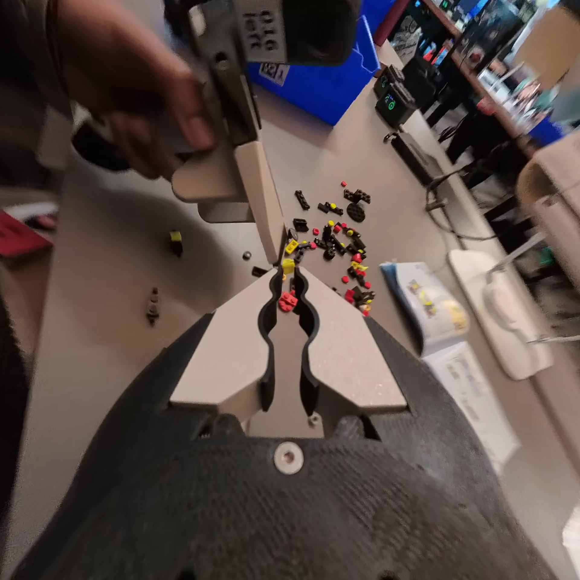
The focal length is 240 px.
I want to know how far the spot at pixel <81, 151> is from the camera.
roughly 0.164 m
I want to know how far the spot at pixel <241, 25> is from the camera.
roughly 0.163 m
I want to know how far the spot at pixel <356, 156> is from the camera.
roughly 0.438 m
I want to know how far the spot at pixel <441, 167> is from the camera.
roughly 0.610 m
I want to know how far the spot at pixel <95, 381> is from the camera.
roughly 0.155 m
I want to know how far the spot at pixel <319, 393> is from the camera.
roughly 0.071 m
